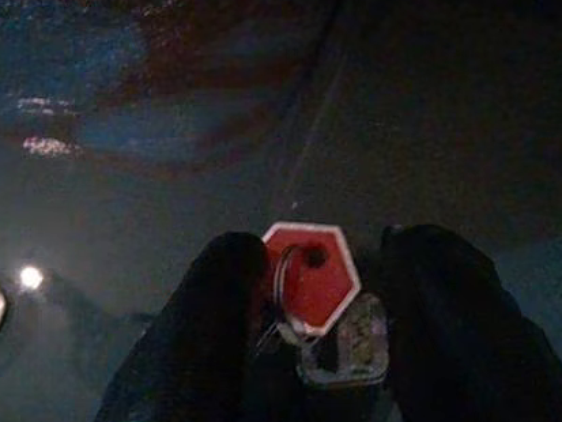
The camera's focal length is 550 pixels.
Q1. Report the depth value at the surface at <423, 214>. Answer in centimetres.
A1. Roughly 13.0 centimeters.

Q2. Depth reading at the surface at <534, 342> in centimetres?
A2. Roughly 6.8 centimeters.

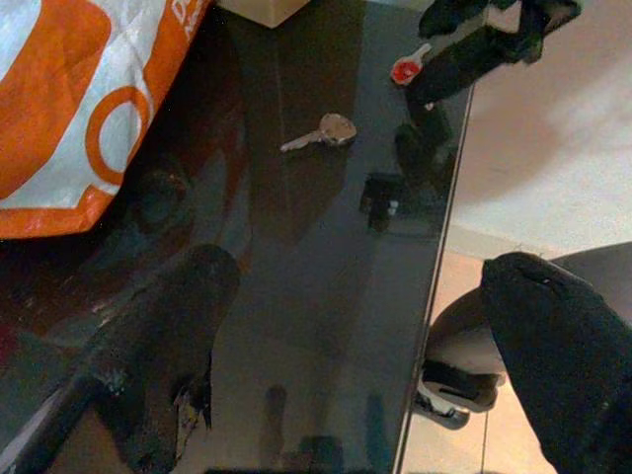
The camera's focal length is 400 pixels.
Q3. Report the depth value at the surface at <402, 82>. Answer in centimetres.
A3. Roughly 32.8 centimeters.

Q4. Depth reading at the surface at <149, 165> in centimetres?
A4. Roughly 28.2 centimeters.

